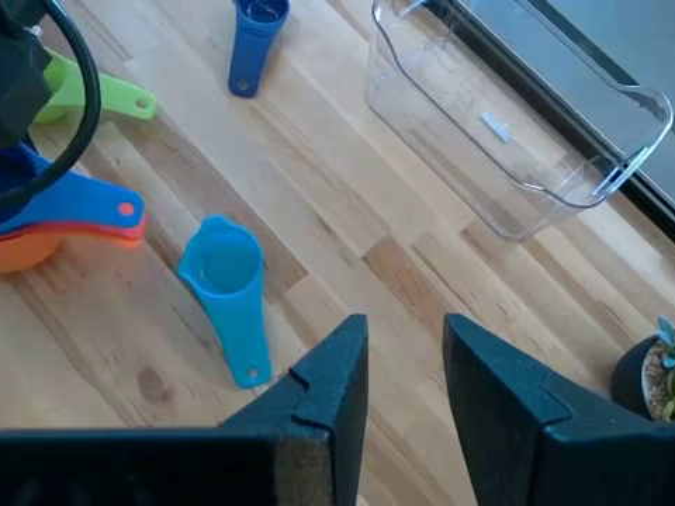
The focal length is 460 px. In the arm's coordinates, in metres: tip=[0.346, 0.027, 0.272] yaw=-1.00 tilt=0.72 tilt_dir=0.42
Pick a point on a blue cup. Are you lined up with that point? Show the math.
Blue cup: pixel (220, 267)
Where the gripper would land if lowered straight down: (335, 394)
Gap right in the image ≈ -0.101 m
Gap up in the image ≈ 0.100 m
Image right, in the arm's axes = (cos(yaw), sin(yaw)) = (cos(-1.00), sin(-1.00)) = (0.540, -0.841)
Image up, in the arm's axes = (-sin(yaw), cos(yaw)) = (0.841, 0.540)
Move = gap right × image right + gap up × image up = -0.101 × (0.540, -0.841) + 0.100 × (0.841, 0.540) = (0.030, 0.139) m
New position = tip + move = (0.346, 0.027) + (0.030, 0.139) = (0.376, 0.166) m
Distance to move = √(0.030² + 0.139²) = 0.142 m
Lined up (within 0.02 m)? 0.142 ≥ 0.02, so no
